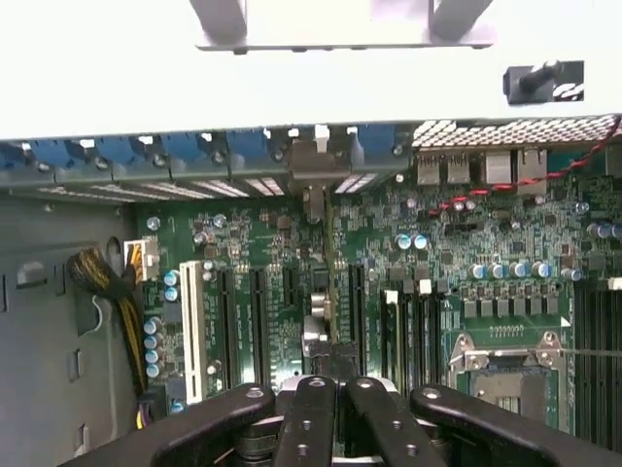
1. how far away is point (541, 389) from the camera in this shot
In inches, please. Digits only.
9.5
2. Depth ordering question: point (141, 291) in front of point (438, 416) relative to the camera? (yes/no)
No
3. Compute the depth of point (130, 231) in camera coordinates. In inches, please. Digits only.
9.4
4. I'd like the distance from the camera to point (198, 159). In inches, please. Digits only.
5.0
5. Between point (141, 291) and point (130, 231), what's the distance (inches)? Digits only.
1.5
6. Estimate, in the real 3D scene, the distance from point (541, 389) to point (438, 416). In inches, please. Digits only.
7.7
7. At what distance from the camera does point (479, 397) appear (inches)? Digits only.
9.5
8. Work out how far point (198, 159) is from point (479, 397). In inches, please. Digits only.
8.8
